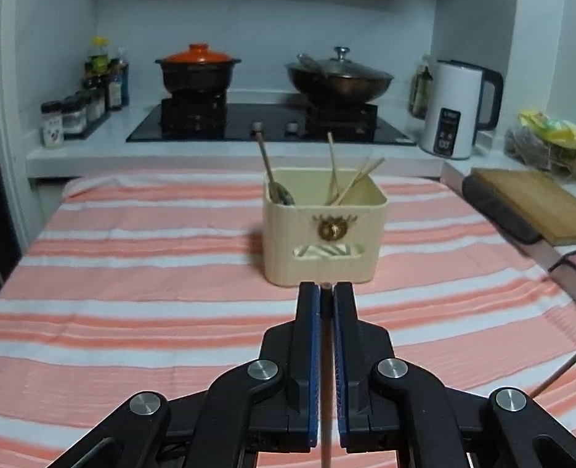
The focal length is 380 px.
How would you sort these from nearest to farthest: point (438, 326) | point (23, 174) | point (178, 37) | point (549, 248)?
point (438, 326) < point (549, 248) < point (23, 174) < point (178, 37)

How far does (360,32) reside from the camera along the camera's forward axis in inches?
48.29

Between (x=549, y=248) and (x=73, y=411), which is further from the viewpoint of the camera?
(x=549, y=248)

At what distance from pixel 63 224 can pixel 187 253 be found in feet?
0.879

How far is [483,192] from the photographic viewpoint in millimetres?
709

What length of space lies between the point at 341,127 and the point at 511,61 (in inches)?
21.14

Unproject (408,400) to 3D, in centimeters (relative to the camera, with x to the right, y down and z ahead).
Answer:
(2.1, 3.1, 6.2)

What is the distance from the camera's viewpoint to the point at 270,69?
1.268m

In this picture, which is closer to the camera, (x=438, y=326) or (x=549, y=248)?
(x=438, y=326)

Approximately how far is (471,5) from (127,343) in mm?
1304

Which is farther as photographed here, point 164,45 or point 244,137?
point 164,45

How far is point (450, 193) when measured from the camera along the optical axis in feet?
2.690

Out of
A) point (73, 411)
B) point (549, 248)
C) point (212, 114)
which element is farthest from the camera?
point (212, 114)

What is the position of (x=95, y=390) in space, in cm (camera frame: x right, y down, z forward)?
(-20.6, 16.9, 34.3)

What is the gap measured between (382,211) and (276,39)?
98.9 centimetres

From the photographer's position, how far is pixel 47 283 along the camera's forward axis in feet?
1.547

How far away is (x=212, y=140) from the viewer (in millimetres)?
885

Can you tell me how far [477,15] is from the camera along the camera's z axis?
956 mm

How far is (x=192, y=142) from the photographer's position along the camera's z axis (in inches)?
34.39

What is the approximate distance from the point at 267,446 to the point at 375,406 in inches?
0.87

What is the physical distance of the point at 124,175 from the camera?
29.67 inches

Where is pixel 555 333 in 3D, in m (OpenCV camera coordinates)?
(0.371, 0.152, 0.427)

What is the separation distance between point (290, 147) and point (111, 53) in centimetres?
82.1
